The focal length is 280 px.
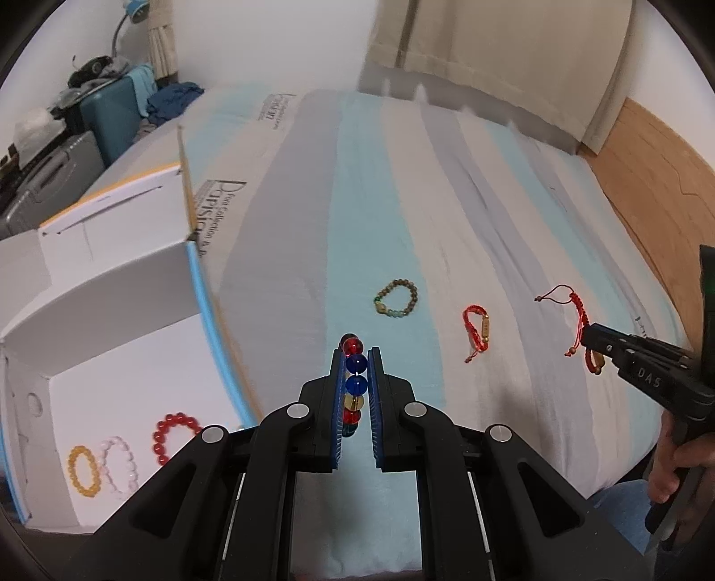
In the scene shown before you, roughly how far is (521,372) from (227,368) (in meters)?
0.367

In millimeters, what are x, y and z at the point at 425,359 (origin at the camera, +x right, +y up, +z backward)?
(86, -81, -326)

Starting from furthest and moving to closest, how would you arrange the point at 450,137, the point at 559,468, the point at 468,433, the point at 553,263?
the point at 450,137 > the point at 553,263 > the point at 559,468 > the point at 468,433

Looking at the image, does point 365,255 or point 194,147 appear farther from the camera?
point 194,147

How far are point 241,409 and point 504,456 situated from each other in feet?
0.524

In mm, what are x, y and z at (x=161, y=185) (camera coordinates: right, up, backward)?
(-334, 187, -359)

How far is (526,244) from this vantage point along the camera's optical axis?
0.518 meters

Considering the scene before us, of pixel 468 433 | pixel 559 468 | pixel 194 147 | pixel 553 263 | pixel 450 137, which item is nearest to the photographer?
pixel 468 433

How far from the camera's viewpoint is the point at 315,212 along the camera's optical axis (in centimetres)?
46.6

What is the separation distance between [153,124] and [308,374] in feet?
3.584

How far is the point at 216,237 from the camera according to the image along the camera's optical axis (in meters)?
0.398

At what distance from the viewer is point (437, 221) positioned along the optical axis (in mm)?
505

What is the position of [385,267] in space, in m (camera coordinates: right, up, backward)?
(0.045, 0.039, -0.407)

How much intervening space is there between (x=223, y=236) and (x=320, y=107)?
662 millimetres

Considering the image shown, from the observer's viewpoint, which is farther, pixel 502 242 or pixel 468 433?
pixel 502 242

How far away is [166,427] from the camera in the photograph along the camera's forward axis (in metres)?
0.219

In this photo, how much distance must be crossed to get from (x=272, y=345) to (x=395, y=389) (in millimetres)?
247

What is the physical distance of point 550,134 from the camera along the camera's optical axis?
0.967 metres

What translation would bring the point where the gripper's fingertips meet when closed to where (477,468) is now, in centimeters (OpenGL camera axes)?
(3.4, -1.3, 7.2)

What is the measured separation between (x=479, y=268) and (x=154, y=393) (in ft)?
1.690

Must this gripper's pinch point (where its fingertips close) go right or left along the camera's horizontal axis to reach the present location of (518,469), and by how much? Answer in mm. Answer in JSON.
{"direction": "right", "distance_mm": 41}

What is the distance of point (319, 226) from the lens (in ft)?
1.456

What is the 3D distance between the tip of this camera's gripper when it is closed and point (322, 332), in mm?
202

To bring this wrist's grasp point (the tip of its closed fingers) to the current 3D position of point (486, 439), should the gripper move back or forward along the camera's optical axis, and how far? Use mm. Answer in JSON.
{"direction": "back", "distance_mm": 71}

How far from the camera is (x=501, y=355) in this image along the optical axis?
34.1cm

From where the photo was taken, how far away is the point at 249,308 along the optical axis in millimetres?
331

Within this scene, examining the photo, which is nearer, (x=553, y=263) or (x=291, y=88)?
(x=553, y=263)
